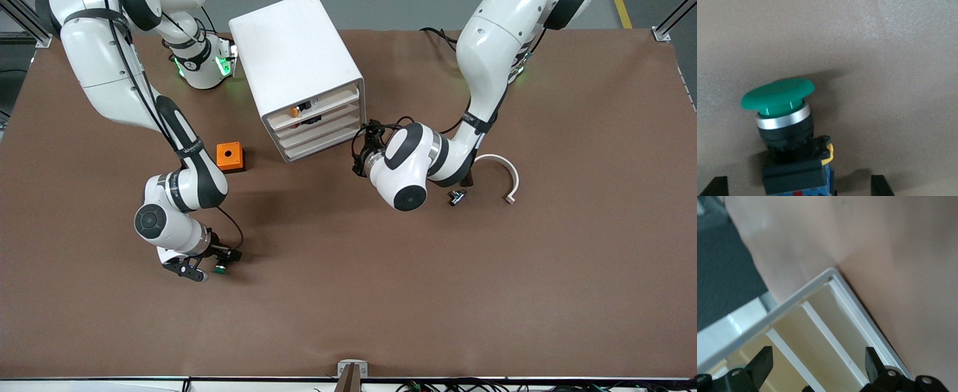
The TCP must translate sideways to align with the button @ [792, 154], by 0.2 centimetres to the left.
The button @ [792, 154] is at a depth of 13.2 centimetres.
